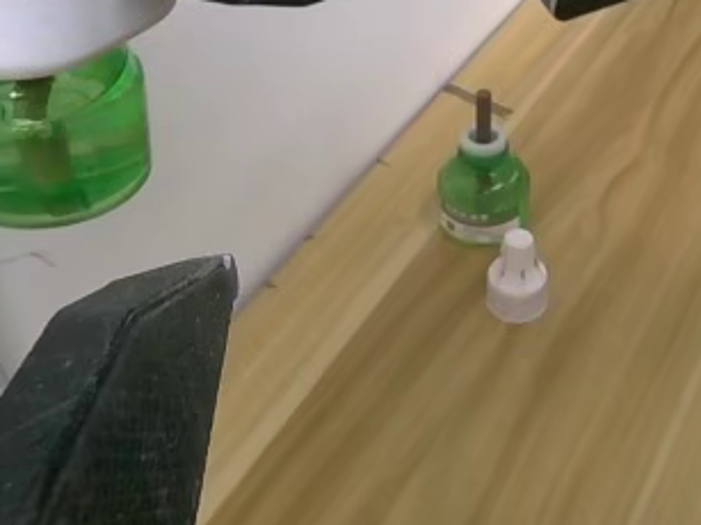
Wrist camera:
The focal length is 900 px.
Say the depth of the spot at column 498, row 466. Give it in mm. Digits only.
=> 338
Say the depth of the spot at column 615, row 343. Give it in mm. Digits only.
=> 370
Say the depth of the green bottle at column 37, row 131. Give it in mm. Digits only.
=> 175
Say the depth of the liquid bottle at column 485, row 183. Give it in mm. Digits only.
=> 410
Say the depth of the small white cap at column 517, row 279. Give it in mm. Digits only.
=> 381
Say the depth of the spot at column 151, row 405. Give it in mm. Digits only.
=> 80
